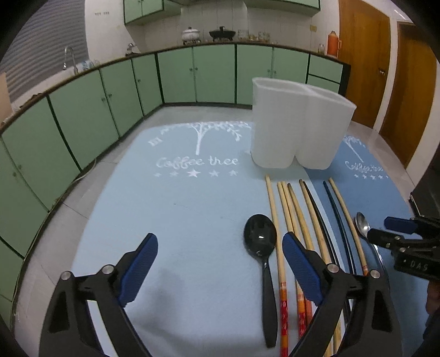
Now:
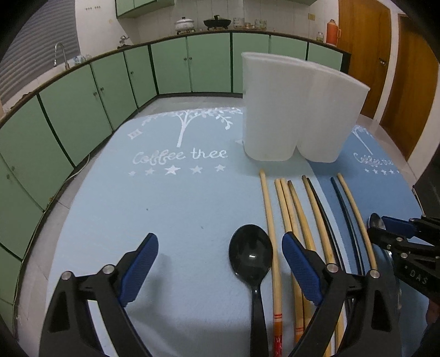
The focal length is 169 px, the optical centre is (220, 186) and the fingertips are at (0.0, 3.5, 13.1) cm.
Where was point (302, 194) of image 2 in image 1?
[300, 195]
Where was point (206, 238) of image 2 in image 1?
[223, 228]
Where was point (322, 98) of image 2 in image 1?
[316, 118]
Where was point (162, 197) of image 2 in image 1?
[186, 194]
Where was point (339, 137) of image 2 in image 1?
[330, 149]
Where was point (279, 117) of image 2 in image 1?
[281, 133]
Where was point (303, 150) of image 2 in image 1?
[300, 159]
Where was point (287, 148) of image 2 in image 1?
[287, 157]
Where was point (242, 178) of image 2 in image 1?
[251, 181]
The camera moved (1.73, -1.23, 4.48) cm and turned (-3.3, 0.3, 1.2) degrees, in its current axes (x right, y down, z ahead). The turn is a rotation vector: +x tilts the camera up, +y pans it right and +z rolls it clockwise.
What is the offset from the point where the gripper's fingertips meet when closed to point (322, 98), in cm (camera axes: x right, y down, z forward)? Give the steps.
Same point in image 1: (316, 118)
Lens distortion: too large to triangulate
Depth ≈ 13.7 cm
Right of the camera ≈ 11.0 cm
Down from the camera ≈ -9.4 cm
Offset = (right, down, depth) - fingertips = (11.0, -9.4, 13.7) - (0.0, 3.5, 13.1) = (11.0, -12.9, 0.6) cm
Between the fingers? no
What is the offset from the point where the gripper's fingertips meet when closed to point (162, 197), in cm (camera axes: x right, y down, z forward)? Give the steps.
Same point in image 1: (186, 194)
Lens distortion: too large to triangulate
Depth ≈ 17.2 cm
Right of the camera ≈ -6.2 cm
Down from the camera ≈ 1.1 cm
Offset = (right, down, depth) - fingertips = (-6.2, 1.1, 17.2) - (0.0, 3.5, 13.1) = (-6.2, -2.4, 4.1) cm
Between the fingers? no
